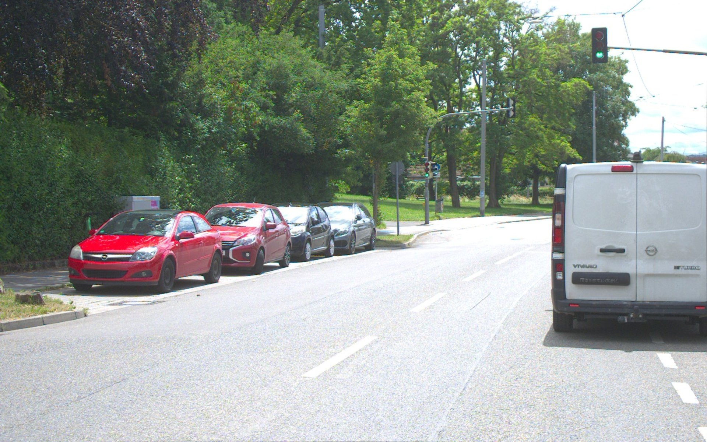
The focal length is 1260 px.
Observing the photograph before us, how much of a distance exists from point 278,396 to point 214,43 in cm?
2755

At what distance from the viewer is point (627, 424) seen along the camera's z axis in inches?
342

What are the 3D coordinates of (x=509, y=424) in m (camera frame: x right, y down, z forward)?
(1.10, 1.44, 8.79)

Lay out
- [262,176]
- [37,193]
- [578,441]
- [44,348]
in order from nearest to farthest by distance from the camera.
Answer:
1. [578,441]
2. [44,348]
3. [37,193]
4. [262,176]

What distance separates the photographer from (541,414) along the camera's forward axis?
9158 millimetres

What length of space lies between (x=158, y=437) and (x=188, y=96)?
1117 inches

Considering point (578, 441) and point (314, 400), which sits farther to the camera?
point (314, 400)

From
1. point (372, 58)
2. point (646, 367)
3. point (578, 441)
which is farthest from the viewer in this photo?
point (372, 58)

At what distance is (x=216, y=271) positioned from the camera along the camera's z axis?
2384 centimetres

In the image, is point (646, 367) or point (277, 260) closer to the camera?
point (646, 367)

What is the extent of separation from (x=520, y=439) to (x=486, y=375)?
2.91 meters

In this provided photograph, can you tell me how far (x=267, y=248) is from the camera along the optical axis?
87.6 ft

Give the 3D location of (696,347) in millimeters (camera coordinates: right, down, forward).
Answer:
(3607, 1362, 13180)

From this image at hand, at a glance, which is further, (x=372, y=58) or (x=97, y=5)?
(x=372, y=58)

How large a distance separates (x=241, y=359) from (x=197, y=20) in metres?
24.6

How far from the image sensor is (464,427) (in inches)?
339

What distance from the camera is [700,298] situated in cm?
1315

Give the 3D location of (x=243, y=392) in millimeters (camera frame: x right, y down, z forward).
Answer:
(-842, 1371, 9875)

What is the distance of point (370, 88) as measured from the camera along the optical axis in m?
50.0

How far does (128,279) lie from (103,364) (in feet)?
31.0

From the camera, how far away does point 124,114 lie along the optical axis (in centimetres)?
3431

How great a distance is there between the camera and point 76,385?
1048 centimetres

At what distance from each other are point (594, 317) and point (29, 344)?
20.6 ft
